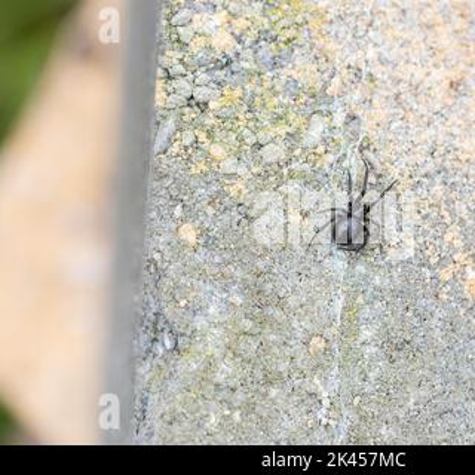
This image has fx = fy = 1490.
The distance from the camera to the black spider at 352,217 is 12 in.
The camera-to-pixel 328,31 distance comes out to 13 in.
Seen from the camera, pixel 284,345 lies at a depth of 12 in.
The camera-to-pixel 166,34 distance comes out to 12 in.
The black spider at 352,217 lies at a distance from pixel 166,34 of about 2 in.
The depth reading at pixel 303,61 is 13 in.
